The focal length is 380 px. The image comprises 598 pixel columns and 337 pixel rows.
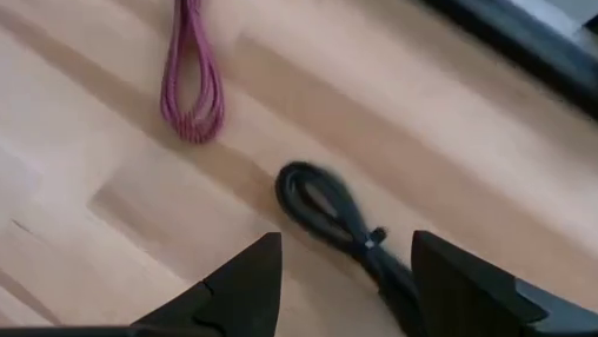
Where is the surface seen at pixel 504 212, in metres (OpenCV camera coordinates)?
(0.101, 0.022, 0.183)

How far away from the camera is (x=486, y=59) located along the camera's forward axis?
0.20 m

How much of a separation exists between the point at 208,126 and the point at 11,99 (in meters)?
0.09

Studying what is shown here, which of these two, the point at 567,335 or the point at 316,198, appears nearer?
the point at 567,335

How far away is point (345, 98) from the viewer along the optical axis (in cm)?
19.0

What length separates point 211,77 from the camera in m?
0.19

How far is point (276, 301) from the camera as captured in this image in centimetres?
9.4

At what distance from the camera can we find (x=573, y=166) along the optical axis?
0.622 feet

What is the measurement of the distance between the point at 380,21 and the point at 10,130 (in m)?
0.18

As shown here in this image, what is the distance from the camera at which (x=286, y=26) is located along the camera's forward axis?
196 mm

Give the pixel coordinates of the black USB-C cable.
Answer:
(338, 211)

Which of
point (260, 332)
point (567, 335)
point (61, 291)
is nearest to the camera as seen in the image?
point (567, 335)

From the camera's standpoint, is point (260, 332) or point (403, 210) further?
point (403, 210)

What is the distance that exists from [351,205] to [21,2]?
183mm

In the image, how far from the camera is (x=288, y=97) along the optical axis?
18.9 centimetres

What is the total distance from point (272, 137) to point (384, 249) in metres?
0.07

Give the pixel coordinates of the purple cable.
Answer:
(193, 67)

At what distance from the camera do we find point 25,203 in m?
0.17

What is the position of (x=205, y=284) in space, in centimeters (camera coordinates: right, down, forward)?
(-1.8, 2.2, 7.3)
